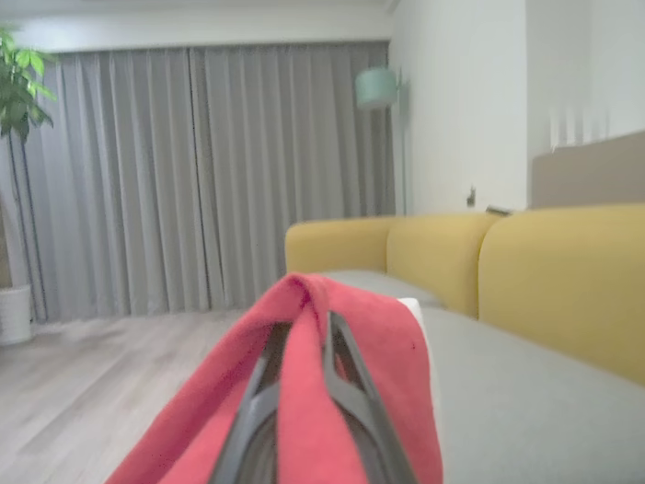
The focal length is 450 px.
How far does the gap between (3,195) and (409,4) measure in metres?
3.173

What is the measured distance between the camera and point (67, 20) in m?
3.358

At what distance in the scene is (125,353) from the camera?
2.403m

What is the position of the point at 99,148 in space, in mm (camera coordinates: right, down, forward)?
(-1680, -705, 3418)

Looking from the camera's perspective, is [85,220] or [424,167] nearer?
[424,167]

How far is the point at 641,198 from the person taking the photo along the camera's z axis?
130.1cm

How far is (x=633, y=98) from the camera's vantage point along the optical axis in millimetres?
1652

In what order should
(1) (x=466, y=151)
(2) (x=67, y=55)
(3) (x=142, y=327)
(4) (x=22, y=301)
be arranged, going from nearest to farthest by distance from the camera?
(1) (x=466, y=151) < (4) (x=22, y=301) < (3) (x=142, y=327) < (2) (x=67, y=55)

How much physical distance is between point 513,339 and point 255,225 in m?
2.696

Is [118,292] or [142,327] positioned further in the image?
[118,292]

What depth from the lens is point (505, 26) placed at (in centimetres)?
198.3

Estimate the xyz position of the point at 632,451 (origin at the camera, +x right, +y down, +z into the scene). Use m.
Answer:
(0.427, 0.287, 0.591)

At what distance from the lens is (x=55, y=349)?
255.4cm

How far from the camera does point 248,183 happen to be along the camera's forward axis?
357.1 cm

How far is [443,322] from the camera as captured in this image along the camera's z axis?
4.270ft

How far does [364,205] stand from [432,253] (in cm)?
171.3

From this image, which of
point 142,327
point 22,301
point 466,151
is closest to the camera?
point 466,151

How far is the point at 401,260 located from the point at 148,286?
2.072 meters

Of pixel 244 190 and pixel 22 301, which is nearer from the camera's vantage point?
pixel 22 301

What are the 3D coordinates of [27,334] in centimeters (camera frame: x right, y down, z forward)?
(-187.8, 58.3, 273.0)

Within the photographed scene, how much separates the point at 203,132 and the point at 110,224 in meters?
1.006

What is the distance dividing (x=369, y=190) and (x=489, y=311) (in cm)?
225.3

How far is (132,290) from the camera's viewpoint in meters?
3.464
